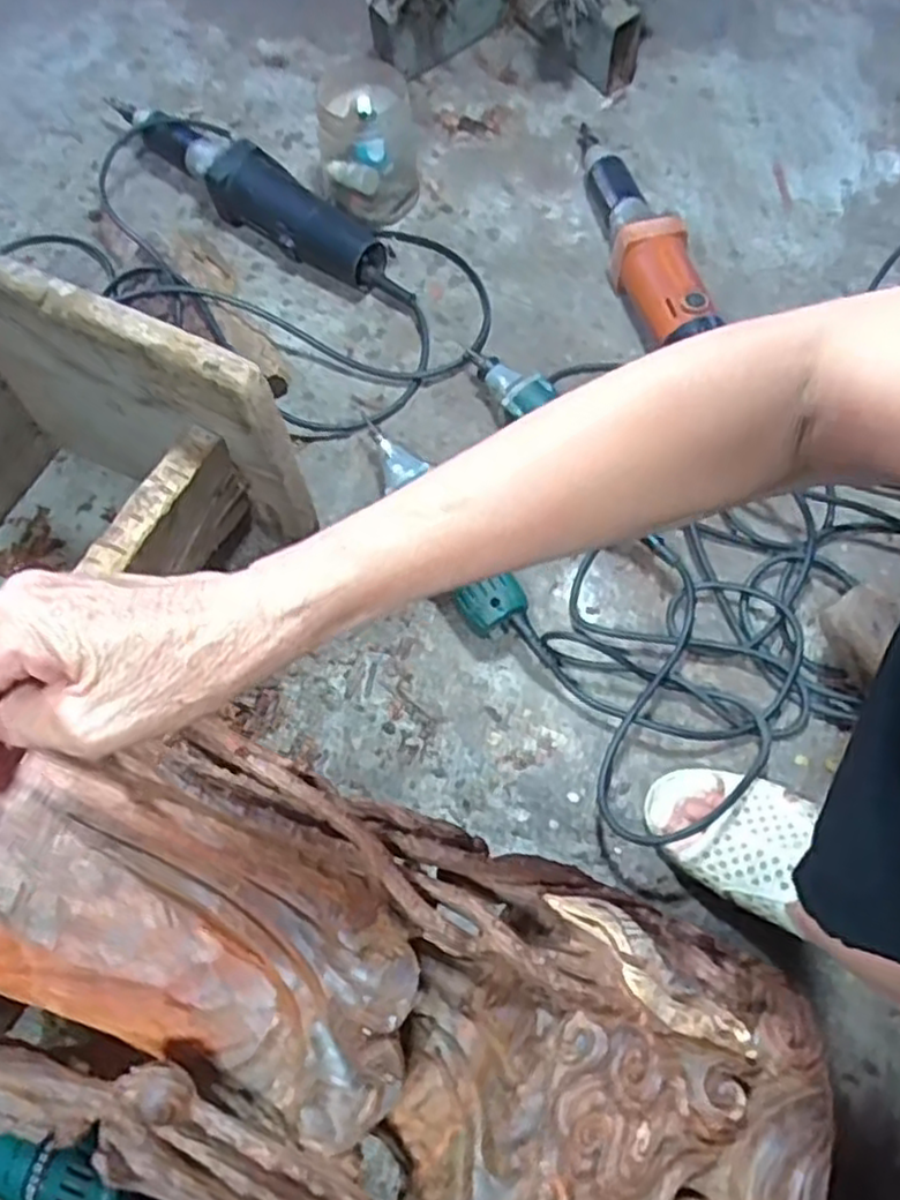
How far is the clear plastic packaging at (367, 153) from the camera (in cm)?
84.3
